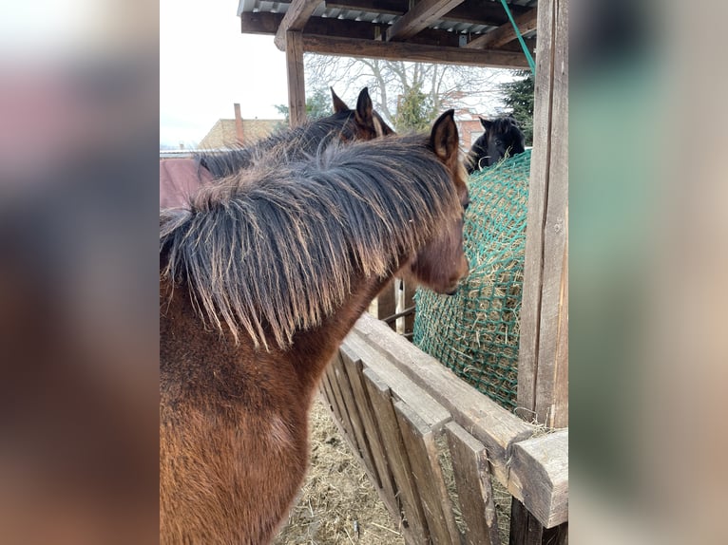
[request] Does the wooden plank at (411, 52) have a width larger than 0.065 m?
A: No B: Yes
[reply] B: Yes
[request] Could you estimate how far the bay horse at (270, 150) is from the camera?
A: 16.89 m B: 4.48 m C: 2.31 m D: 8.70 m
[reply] C: 2.31 m
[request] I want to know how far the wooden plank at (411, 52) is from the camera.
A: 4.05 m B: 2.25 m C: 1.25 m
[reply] A: 4.05 m
